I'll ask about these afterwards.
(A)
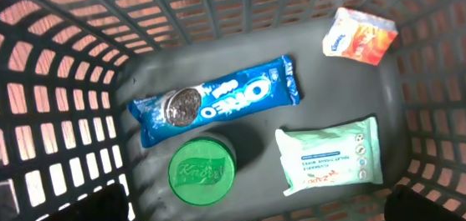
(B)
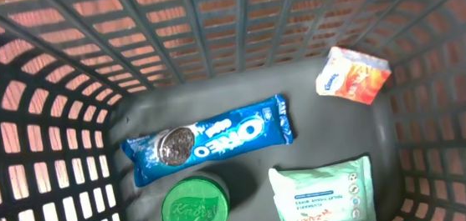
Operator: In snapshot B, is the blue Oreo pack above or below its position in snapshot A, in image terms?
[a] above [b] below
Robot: b
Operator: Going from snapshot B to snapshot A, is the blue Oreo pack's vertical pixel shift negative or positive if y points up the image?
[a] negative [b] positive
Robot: b
